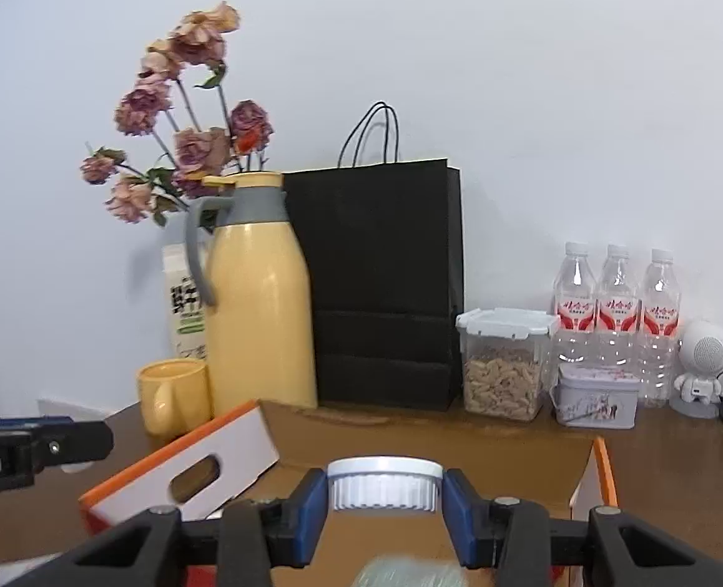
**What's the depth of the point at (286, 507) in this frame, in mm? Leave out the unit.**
100

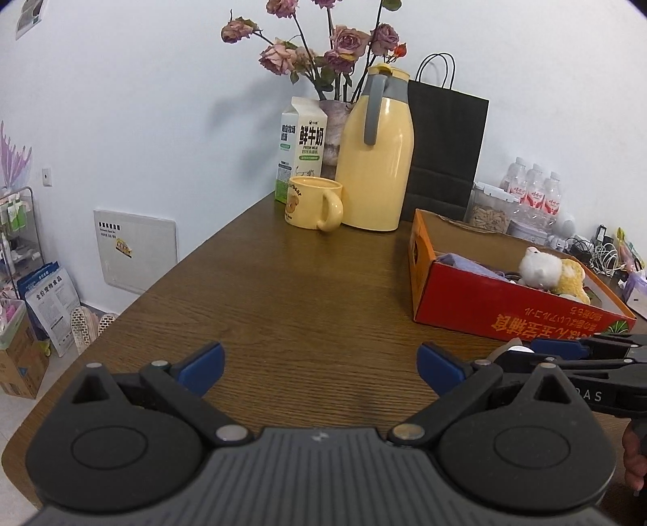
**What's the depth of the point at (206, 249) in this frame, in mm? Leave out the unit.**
402

